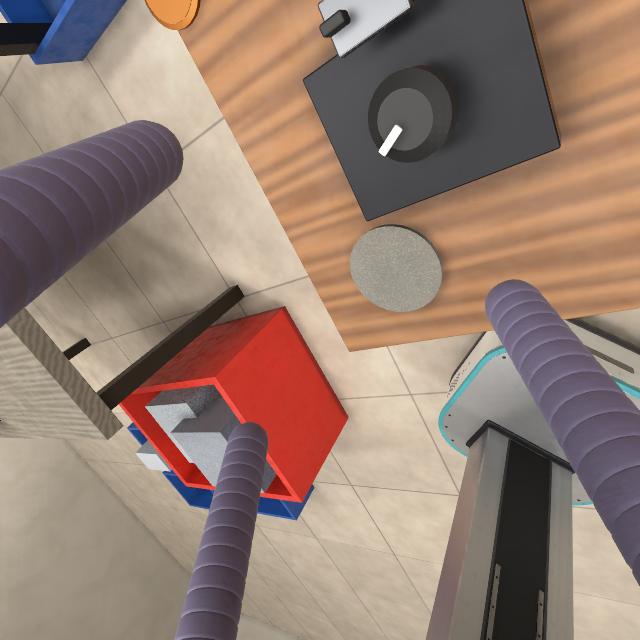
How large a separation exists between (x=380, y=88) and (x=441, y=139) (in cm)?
5.5

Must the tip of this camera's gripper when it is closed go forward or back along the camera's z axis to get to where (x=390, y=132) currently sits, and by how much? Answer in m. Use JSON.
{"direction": "forward", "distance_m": 0.138}

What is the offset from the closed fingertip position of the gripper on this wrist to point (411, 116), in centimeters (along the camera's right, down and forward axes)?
(6.6, -13.4, 13.0)

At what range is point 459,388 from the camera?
1148 mm

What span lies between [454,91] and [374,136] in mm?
60

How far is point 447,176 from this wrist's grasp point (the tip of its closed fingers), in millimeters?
236

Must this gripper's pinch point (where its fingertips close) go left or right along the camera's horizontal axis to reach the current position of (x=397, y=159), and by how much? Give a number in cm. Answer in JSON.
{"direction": "right", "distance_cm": 6.2}

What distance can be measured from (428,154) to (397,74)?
0.056 meters

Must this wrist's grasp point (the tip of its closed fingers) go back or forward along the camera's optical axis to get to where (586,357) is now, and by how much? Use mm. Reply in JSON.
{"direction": "back", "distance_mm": 48}

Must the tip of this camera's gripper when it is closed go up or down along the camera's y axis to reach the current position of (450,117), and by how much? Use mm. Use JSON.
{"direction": "up", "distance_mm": 132}

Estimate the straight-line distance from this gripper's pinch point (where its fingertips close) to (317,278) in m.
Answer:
0.345

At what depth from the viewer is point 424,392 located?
5.137 ft

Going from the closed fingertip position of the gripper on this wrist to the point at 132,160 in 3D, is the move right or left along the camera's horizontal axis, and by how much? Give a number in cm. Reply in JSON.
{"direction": "left", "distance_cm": 3.4}

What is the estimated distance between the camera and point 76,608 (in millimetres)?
4026

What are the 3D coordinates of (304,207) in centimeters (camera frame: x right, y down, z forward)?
(-1.7, -12.3, 43.6)

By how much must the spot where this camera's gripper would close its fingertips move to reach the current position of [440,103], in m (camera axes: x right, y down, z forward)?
(0.083, -0.139, 0.122)

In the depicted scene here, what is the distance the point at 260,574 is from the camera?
373.0cm

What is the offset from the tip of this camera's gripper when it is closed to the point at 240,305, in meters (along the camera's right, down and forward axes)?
(-0.349, -0.061, 1.637)

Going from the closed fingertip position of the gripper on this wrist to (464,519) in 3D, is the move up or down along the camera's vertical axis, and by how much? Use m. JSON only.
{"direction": "down", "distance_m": 0.489}

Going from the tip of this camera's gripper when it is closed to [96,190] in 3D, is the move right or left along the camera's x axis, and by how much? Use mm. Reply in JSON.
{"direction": "left", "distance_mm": 34}
